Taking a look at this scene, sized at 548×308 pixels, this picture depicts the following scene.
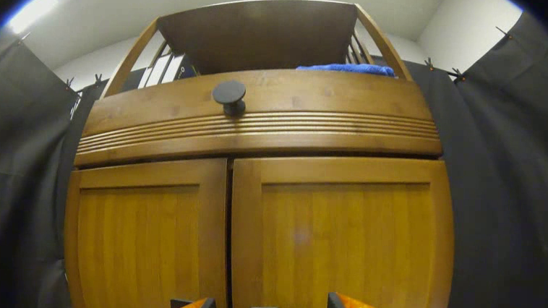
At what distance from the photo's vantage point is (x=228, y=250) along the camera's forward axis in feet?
0.759

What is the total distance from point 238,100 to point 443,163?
0.891ft

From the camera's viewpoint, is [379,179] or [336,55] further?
[336,55]

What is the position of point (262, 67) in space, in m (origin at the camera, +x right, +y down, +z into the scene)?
(-0.040, -0.364, 0.797)

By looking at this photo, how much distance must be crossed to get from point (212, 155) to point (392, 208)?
0.219 metres

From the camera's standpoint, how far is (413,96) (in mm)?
301

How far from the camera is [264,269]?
21.0 centimetres

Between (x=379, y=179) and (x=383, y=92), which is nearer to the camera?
(x=379, y=179)

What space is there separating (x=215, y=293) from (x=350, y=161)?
0.228 metres

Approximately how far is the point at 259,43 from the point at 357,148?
59.8 centimetres

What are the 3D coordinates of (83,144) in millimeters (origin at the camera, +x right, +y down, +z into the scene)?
(-305, -39, 282)

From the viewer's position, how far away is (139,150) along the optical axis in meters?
0.267

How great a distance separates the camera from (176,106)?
0.977ft

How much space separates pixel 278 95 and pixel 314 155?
0.104 m

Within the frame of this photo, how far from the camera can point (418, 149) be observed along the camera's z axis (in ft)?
0.843

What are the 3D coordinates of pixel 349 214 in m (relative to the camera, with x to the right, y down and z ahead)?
(0.081, 0.070, 0.228)

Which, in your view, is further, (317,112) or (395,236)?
(317,112)

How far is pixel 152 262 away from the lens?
216 millimetres

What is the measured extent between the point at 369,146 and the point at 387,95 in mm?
111

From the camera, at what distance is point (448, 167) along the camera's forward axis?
2.250 feet

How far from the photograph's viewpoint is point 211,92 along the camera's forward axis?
1.003ft
